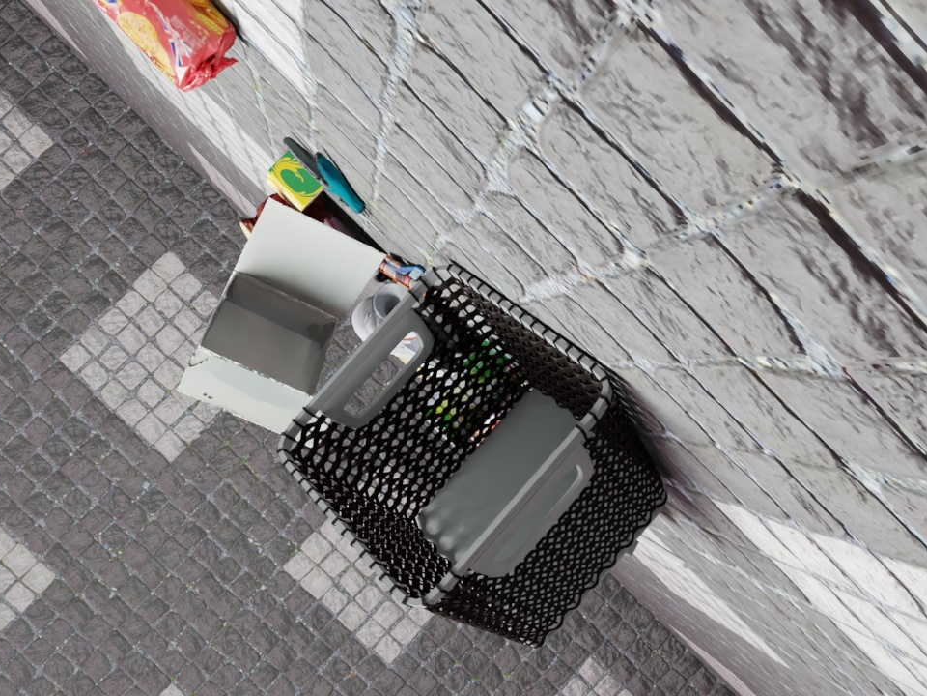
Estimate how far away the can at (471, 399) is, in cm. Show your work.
Opposite edges: (509, 354), (439, 434)
Real size across the line of sight ~ 12.3 cm
Size in the image = sqrt((509 - 439)**2 + (434 - 354)**2) = 106 px
Focal length ~ 890 px
Depth = focal length * real size / size in the image = 890 * 12.3 / 106 = 103.3 cm
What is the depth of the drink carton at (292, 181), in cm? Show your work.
Opposite edges: (274, 162), (312, 202)
Real size across the line of sight ~ 6.8 cm
Size in the image = sqrt((312 - 274)**2 + (202 - 162)**2) = 55 px
Depth = focal length * real size / size in the image = 890 * 6.8 / 55 = 110.0 cm
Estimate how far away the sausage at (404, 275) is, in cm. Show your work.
Opposite edges: (383, 261), (418, 280)
Real size across the line of sight ~ 5.1 cm
Size in the image = sqrt((418 - 383)**2 + (280 - 261)**2) = 40 px
Depth = focal length * real size / size in the image = 890 * 5.1 / 40 = 113.5 cm
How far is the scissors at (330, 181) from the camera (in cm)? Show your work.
Opposite edges: (289, 137), (363, 215)
Real size across the line of sight ~ 11.8 cm
Size in the image = sqrt((363 - 289)**2 + (215 - 137)**2) = 108 px
Depth = focal length * real size / size in the image = 890 * 11.8 / 108 = 97.2 cm
